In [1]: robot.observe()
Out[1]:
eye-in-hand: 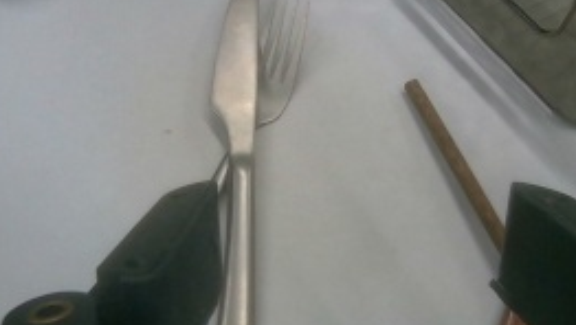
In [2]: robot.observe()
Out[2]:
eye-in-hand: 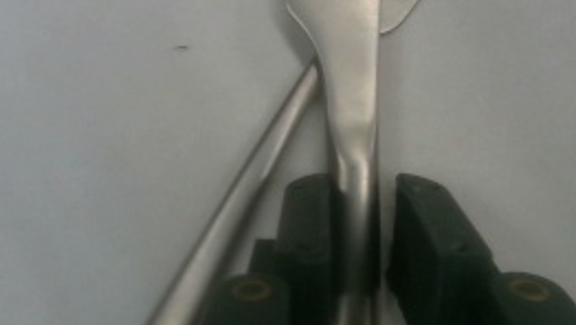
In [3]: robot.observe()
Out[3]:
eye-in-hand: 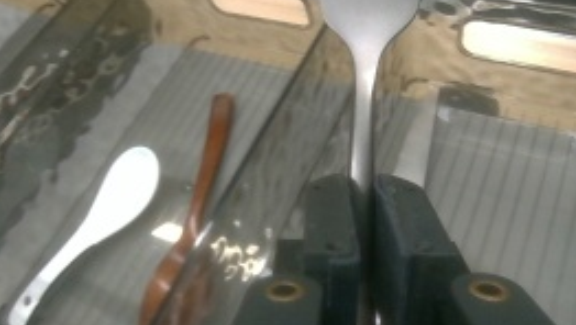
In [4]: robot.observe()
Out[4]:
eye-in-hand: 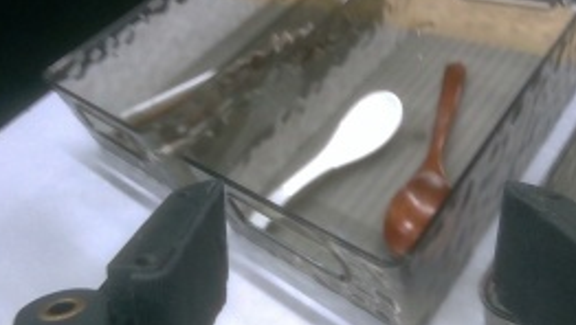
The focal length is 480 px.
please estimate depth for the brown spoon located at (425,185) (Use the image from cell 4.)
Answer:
28.0 centimeters
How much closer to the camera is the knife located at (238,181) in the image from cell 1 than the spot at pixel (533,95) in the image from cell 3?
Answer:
8.6 centimeters
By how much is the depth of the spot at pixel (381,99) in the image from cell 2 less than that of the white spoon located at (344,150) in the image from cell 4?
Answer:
21.5 centimeters
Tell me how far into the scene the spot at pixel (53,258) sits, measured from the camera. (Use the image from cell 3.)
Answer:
30.1 centimeters
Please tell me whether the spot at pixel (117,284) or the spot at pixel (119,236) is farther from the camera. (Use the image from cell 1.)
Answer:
The spot at pixel (119,236)
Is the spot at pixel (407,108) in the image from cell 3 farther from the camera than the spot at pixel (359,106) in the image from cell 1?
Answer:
Yes
